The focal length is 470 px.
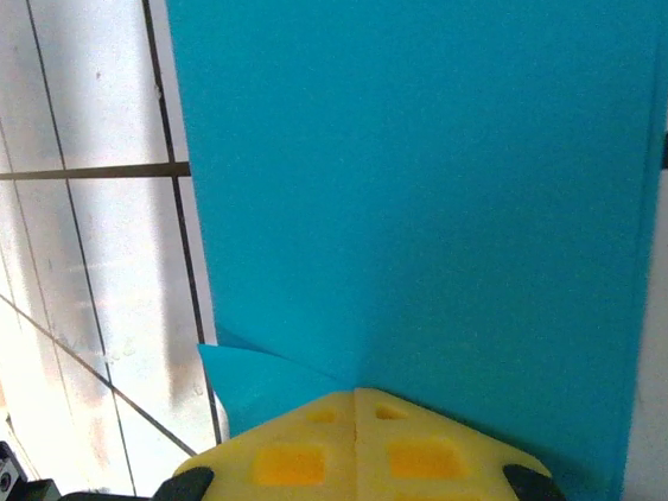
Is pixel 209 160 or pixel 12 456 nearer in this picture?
pixel 209 160

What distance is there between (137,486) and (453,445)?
21.8 cm

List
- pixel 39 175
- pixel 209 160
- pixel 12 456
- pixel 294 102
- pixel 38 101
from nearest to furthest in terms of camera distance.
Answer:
pixel 294 102, pixel 209 160, pixel 12 456, pixel 38 101, pixel 39 175

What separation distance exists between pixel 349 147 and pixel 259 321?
5.2 cm

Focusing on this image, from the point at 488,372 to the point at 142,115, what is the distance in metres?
0.117

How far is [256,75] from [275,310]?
0.166 ft

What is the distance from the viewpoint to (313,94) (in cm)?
8.3

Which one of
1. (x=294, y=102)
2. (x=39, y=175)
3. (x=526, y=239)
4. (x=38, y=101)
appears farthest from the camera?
(x=39, y=175)

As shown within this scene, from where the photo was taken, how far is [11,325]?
40.5 centimetres

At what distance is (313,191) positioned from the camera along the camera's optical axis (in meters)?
0.089

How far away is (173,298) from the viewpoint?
150mm

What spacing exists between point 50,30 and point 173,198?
99mm

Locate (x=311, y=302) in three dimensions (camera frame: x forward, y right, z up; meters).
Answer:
(0.097, -0.005, -0.011)

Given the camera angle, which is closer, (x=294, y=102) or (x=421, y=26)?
(x=421, y=26)

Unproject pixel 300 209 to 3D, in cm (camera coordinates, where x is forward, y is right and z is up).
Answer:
(9.3, -0.7, 0.8)

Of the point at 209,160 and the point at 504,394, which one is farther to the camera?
the point at 209,160

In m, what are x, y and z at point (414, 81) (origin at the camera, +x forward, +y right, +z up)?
(0.068, 0.012, 0.025)

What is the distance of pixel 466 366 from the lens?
7.3 cm

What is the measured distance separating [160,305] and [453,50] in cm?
12.9

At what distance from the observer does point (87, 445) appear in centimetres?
29.6

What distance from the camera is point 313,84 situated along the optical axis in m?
0.083

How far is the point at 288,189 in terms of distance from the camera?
9.4cm

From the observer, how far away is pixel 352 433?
7.3cm
